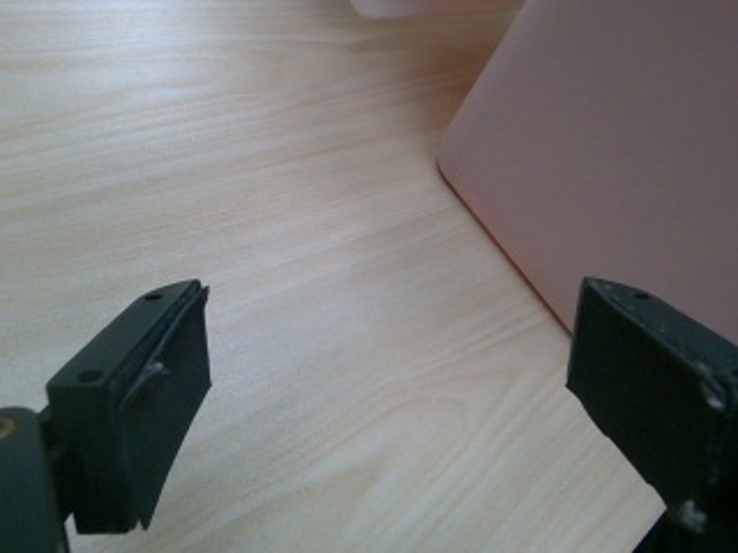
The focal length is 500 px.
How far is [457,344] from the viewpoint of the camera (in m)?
0.209

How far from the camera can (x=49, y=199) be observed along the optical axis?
0.171m

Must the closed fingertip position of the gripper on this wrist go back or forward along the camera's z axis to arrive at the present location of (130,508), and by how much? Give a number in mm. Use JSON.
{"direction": "back", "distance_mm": 48}

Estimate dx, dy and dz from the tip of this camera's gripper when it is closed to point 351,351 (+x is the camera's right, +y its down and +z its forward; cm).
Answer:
(-1.0, 2.1, 7.5)

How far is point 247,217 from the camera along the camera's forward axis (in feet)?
0.654

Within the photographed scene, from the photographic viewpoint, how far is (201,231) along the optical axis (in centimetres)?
18.8

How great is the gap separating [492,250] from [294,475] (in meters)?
0.141

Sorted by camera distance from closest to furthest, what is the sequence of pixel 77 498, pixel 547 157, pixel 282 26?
pixel 77 498, pixel 547 157, pixel 282 26

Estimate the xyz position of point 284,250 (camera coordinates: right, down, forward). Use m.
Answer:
(-0.034, -0.011, 0.199)

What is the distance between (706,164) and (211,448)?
7.13 inches

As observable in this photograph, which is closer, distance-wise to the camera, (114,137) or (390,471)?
(390,471)

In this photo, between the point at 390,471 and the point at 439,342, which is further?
the point at 439,342

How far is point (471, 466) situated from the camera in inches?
7.27

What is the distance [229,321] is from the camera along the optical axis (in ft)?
0.575

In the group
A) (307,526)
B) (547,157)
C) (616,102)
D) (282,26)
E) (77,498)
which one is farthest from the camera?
(282,26)

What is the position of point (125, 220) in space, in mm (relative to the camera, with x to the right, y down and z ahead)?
(-89, -21, 178)

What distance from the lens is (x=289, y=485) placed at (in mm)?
157

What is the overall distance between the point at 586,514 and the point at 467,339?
0.079 metres

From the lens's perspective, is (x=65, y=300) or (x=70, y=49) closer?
(x=65, y=300)

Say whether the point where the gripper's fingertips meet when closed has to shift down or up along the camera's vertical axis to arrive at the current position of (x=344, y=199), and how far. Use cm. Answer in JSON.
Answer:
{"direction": "up", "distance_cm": 4.2}

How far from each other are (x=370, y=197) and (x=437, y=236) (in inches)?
1.42

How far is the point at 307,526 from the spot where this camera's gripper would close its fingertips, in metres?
0.083

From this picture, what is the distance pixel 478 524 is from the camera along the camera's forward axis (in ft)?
0.574

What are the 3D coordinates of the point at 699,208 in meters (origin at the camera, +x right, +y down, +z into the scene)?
(0.110, -0.023, 0.171)

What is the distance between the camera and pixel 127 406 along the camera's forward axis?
6.5 centimetres

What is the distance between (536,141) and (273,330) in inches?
5.04

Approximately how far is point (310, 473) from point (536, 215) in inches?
5.50
